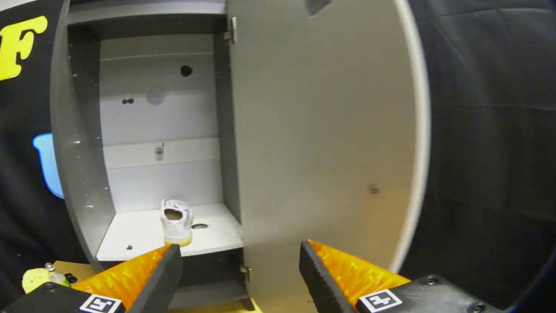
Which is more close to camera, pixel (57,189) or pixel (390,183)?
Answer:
pixel (390,183)
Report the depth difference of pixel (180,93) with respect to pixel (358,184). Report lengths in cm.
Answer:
45.1 cm
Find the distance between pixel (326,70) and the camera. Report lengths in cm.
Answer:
21.9 cm
